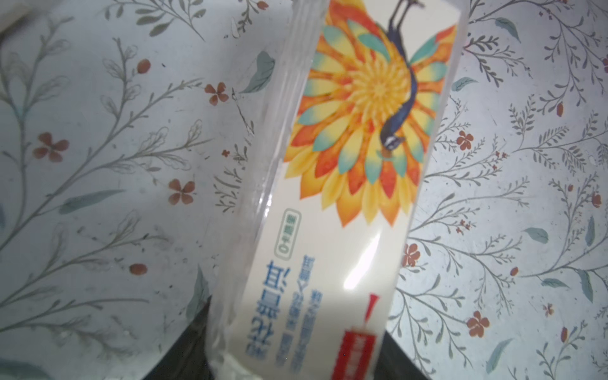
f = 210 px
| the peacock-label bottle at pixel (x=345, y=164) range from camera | 6.1 cm |
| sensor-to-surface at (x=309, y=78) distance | 6.4 cm |
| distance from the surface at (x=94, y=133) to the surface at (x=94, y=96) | 1.8 cm |
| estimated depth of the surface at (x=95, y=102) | 10.8 cm |
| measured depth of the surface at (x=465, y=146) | 15.4 cm |
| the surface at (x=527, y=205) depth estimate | 16.4 cm |
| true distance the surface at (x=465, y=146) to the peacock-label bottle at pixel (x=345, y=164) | 14.7 cm |
